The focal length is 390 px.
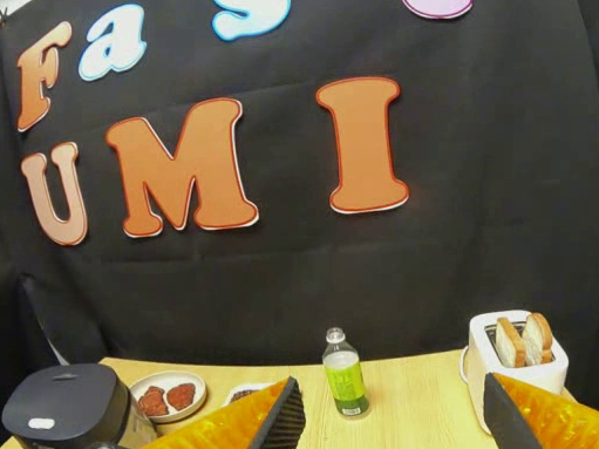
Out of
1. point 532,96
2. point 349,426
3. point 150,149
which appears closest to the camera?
point 349,426

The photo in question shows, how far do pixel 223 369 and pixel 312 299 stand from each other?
33.1cm

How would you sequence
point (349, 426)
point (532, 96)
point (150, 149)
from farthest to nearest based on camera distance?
point (150, 149)
point (532, 96)
point (349, 426)

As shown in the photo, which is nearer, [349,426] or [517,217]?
[349,426]

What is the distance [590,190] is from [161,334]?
1197 mm

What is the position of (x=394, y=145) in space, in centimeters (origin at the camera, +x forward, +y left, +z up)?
(74.7, -19.4, 18.6)

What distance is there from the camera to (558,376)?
1.250 feet

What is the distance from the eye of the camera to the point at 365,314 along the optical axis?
851 millimetres

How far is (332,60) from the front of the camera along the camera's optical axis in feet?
2.381

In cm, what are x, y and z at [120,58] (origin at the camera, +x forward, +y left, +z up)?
(80.6, 49.6, 47.0)

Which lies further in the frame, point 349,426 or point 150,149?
point 150,149

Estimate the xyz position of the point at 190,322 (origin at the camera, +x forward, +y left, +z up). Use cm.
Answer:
(94.5, 30.2, -29.3)

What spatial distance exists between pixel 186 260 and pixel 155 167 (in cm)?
26.5

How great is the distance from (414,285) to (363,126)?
418 millimetres

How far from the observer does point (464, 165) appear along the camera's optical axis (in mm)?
726

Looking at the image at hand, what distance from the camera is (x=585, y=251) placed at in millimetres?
707

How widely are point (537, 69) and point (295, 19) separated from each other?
1.827 feet

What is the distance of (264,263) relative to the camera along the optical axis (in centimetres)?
86.2

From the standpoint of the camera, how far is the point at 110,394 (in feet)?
1.585

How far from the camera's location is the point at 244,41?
0.751 metres

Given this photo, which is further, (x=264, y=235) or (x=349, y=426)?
(x=264, y=235)

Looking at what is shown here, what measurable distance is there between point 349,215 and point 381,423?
0.487m

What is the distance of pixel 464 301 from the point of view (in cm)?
80.0
